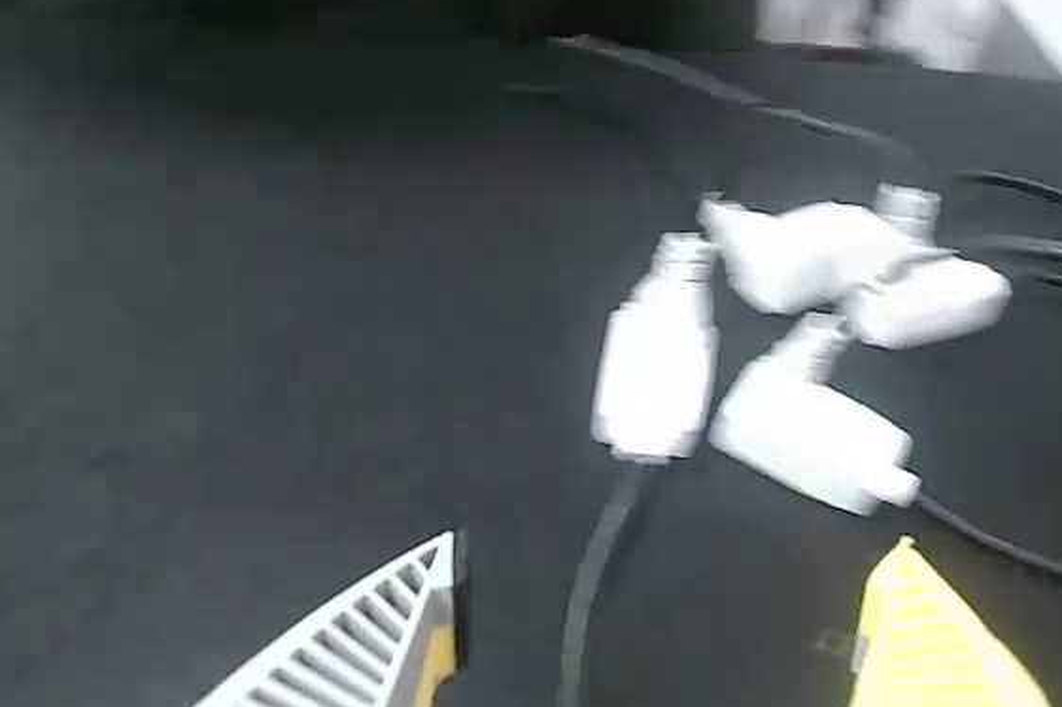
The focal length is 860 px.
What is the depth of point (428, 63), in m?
0.39
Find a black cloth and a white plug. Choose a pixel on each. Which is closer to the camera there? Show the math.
Black cloth: pixel (271, 299), depth ≈ 30.3 cm
White plug: pixel (662, 337), depth ≈ 27.4 cm
Depths: 27.4 < 30.3
Closer: white plug
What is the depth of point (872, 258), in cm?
30.7
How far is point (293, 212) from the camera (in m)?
0.33
